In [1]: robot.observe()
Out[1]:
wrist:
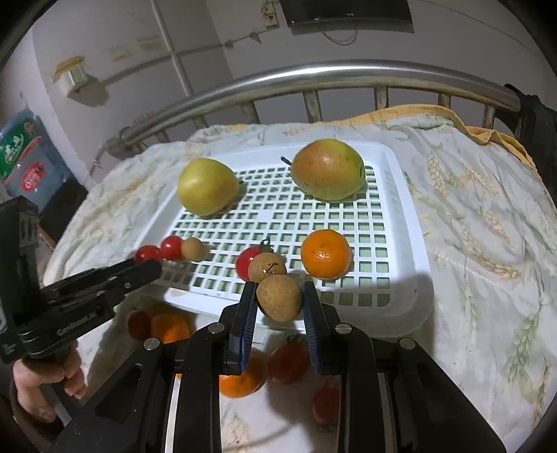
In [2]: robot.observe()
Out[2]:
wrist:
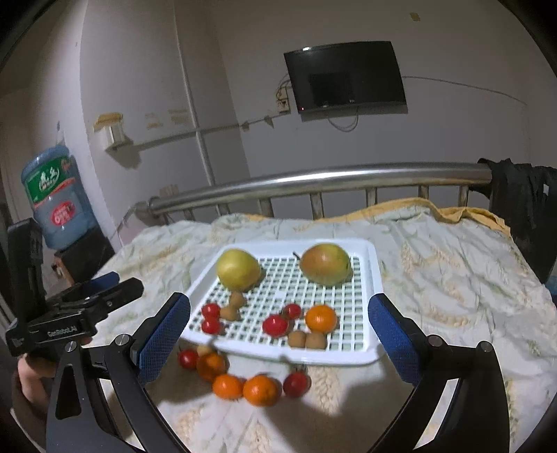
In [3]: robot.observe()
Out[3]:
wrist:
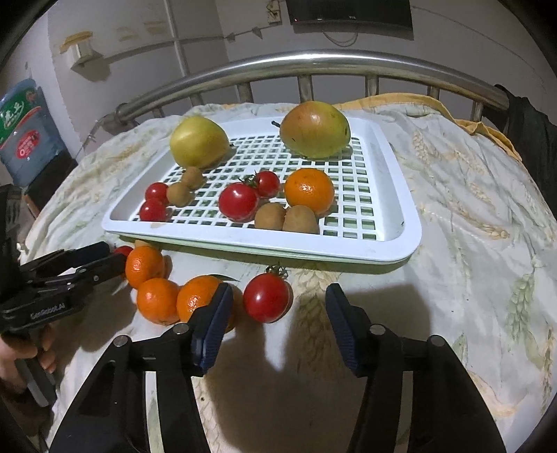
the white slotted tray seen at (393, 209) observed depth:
154 millimetres.
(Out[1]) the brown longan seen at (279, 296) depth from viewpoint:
107 millimetres.
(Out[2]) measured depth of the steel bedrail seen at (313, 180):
503 millimetres.
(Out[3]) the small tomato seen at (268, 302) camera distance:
123 millimetres.
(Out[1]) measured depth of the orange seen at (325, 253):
158 millimetres.
